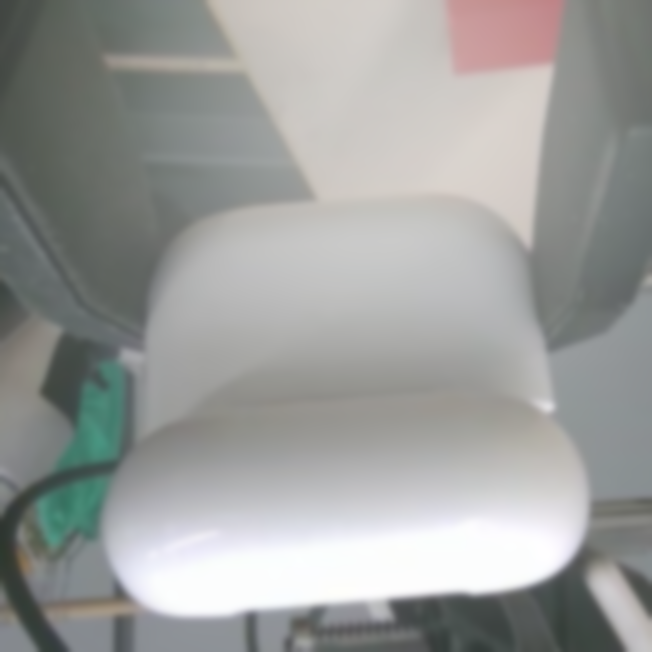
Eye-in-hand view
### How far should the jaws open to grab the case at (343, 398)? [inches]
1.9 in

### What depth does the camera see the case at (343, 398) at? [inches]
3.1 in

